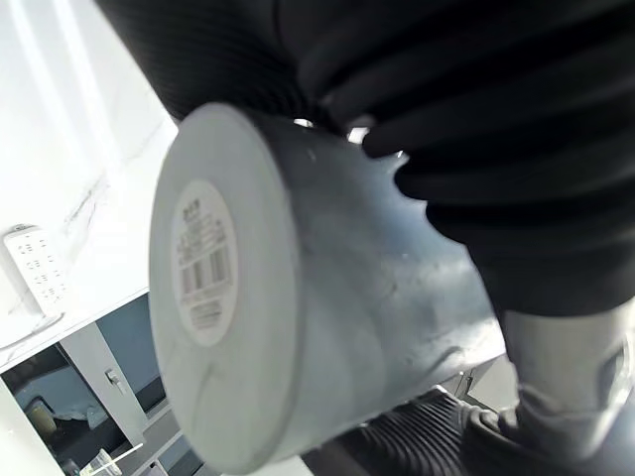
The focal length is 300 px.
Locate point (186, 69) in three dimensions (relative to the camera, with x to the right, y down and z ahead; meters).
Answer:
(-0.032, -0.040, 0.069)

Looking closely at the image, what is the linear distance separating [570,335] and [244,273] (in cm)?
6.9

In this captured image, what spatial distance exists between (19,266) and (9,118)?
0.279 meters

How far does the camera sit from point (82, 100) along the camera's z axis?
1.803 feet

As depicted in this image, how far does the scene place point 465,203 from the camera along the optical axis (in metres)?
0.056

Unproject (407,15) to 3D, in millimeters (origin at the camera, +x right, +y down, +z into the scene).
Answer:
(13, -35, 46)

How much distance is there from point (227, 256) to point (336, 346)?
32mm

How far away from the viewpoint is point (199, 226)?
76 mm

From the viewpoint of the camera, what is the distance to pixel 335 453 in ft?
0.254

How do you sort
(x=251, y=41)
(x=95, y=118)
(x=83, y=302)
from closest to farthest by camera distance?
(x=251, y=41), (x=95, y=118), (x=83, y=302)

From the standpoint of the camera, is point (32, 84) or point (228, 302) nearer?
point (228, 302)

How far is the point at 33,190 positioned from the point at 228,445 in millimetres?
736

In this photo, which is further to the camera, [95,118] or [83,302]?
[83,302]

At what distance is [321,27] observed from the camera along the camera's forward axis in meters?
0.051

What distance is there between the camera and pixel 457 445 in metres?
0.076

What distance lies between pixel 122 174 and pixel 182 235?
28.96 inches

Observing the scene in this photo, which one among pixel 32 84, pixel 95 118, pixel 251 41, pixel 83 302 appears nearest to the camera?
pixel 251 41

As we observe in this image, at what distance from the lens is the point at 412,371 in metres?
0.066

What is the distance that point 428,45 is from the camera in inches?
1.79

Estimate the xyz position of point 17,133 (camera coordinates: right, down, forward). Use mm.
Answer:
(-520, -190, 499)

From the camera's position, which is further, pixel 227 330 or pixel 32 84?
pixel 32 84

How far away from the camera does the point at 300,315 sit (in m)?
0.053

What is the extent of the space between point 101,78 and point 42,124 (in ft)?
0.432
